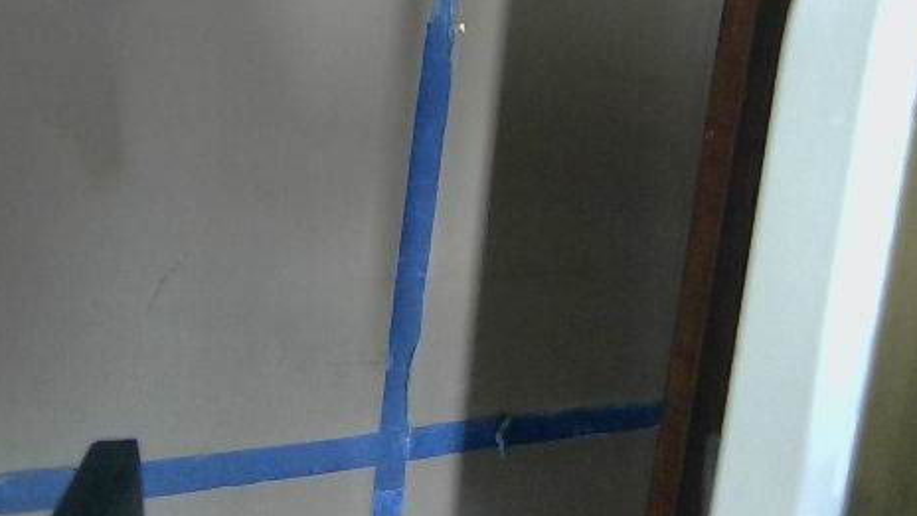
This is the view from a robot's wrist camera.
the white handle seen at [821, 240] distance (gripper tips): 7.6 cm
